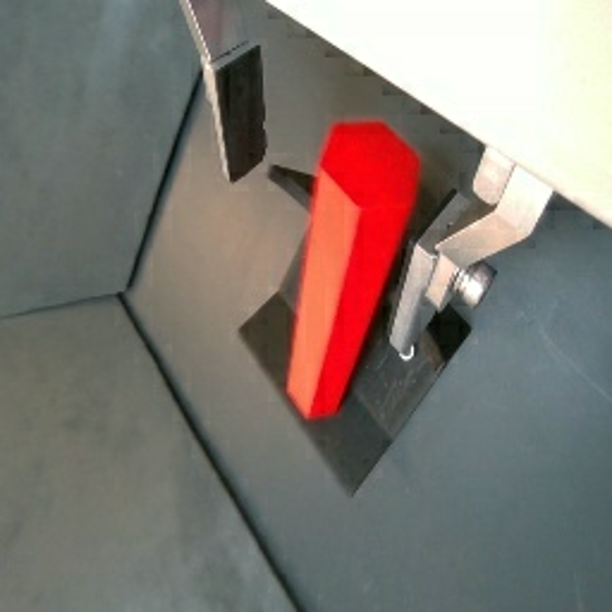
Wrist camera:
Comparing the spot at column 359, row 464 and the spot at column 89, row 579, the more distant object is the spot at column 89, row 579.
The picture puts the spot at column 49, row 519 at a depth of 337 millimeters.
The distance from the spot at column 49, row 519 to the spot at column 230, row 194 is 277 millimeters.
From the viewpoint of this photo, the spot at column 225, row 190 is 325 millimeters away.
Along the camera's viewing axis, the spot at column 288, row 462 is 312 millimeters out.
